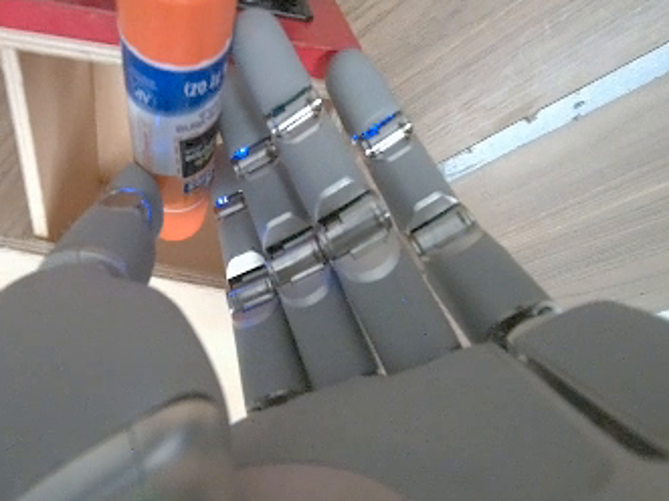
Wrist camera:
The distance from the camera to the drawer located at x=25, y=118 is 13.5 centimeters.
The spot at x=575, y=89 is at a depth of 28.6 centimeters.
Straight-line distance, the spot at x=554, y=164 to the drawer located at x=25, y=118: 30.6 centimeters.
In camera coordinates, the spot at x=625, y=39 has a depth of 26.9 centimeters.
From the lens, the spot at x=372, y=221 is about 10.3 centimeters away.
Between the spot at x=544, y=196 and the spot at x=429, y=229, the one lying at greater depth is the spot at x=544, y=196.
Along the camera's viewing axis, the spot at x=651, y=150 is 32.8 centimeters out.
